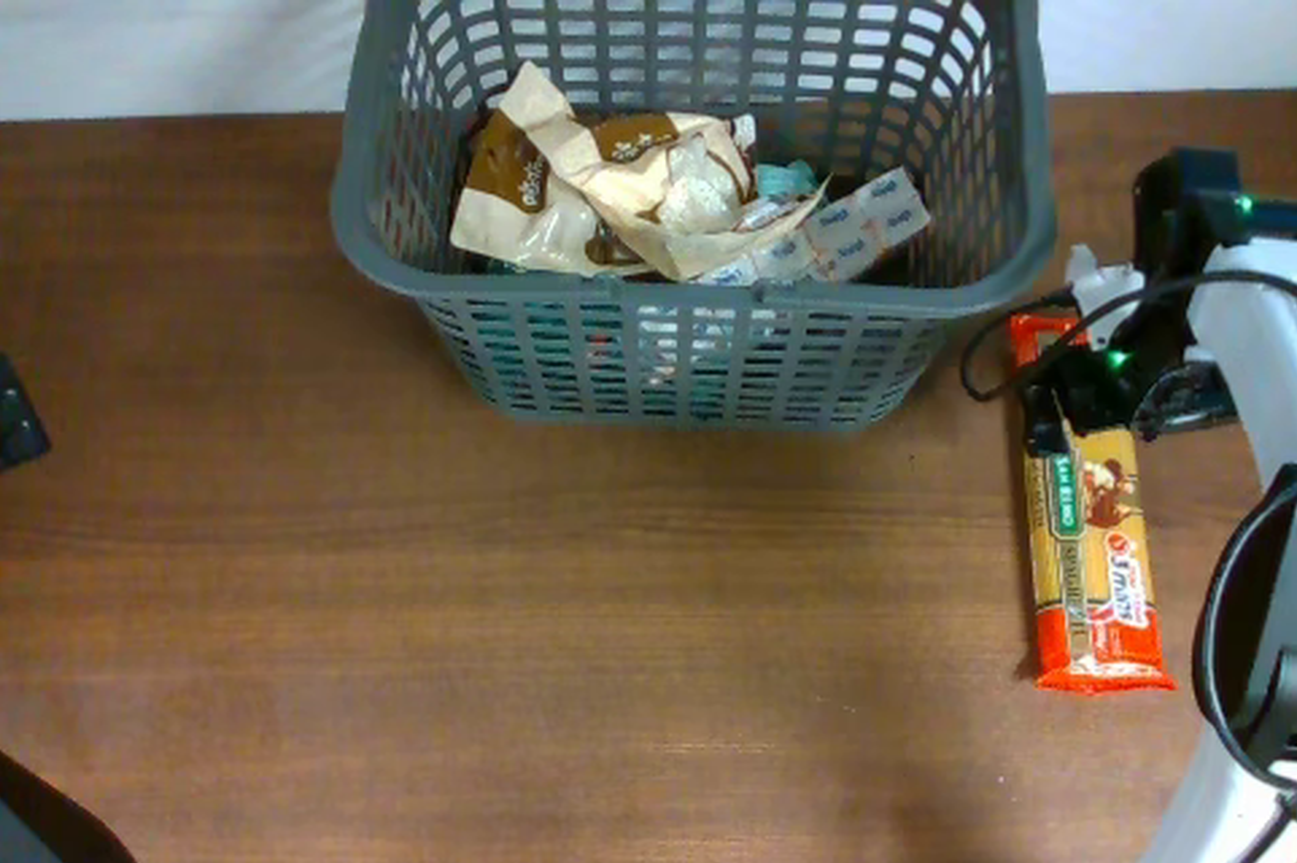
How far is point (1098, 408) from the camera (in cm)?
81.7
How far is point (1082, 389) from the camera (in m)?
0.822
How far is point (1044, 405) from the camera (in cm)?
84.0
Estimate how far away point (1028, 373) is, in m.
0.850
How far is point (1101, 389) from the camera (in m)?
0.820
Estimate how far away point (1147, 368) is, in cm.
76.8
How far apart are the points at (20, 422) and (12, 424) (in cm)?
0.5
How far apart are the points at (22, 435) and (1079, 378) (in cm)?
67.8
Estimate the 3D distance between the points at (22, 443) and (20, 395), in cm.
3.0
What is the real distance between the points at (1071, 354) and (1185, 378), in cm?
8.0
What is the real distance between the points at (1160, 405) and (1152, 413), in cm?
1.2
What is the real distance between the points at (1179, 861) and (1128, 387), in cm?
30.9
